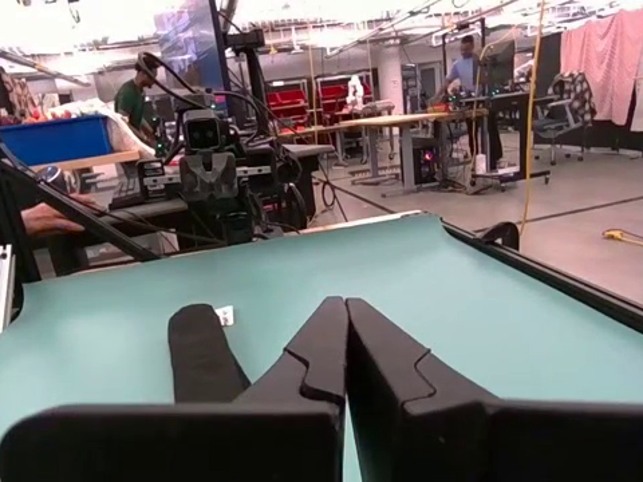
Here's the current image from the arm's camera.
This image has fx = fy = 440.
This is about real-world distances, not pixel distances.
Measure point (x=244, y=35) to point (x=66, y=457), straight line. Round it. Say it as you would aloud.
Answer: one hundred sixty-seven centimetres
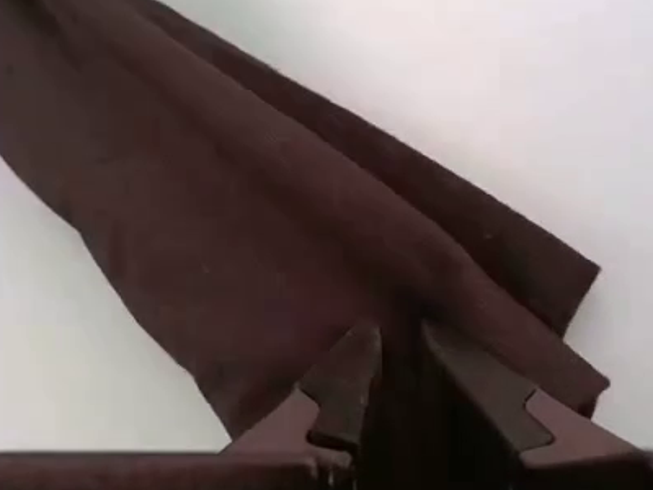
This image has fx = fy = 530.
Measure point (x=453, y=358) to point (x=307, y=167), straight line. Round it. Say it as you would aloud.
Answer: six centimetres
